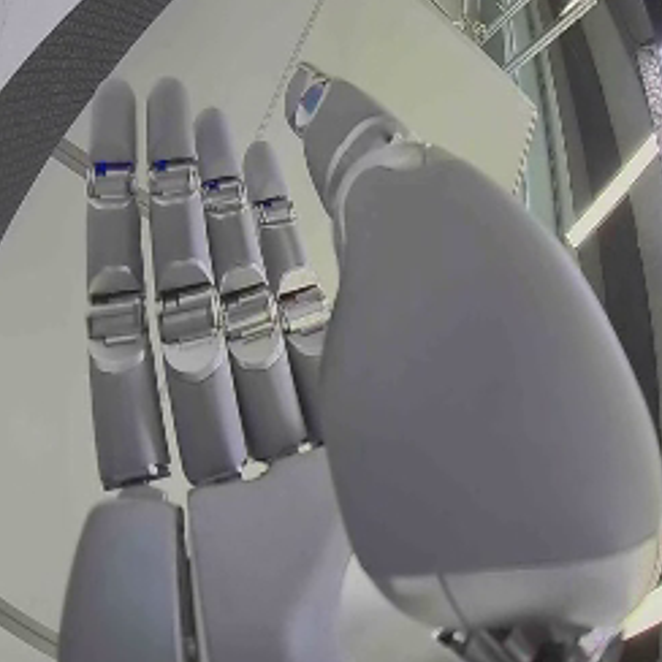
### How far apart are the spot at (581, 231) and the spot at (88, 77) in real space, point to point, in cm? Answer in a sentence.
Measured point to point, the spot at (581, 231) and the spot at (88, 77) are 187.9 cm apart.

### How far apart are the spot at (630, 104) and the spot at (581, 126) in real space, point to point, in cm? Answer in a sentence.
Measured point to point, the spot at (630, 104) and the spot at (581, 126) are 44.1 cm apart.

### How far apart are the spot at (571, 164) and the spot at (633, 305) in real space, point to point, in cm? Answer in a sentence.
Measured point to point, the spot at (571, 164) and the spot at (633, 305) are 104.7 cm apart.

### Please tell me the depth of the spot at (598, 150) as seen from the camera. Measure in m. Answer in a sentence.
The spot at (598, 150) appears at a camera distance of 2.112 m.

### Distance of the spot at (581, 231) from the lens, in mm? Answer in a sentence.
The spot at (581, 231) has a depth from the camera of 1467 mm.

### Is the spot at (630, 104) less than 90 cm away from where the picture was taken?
no

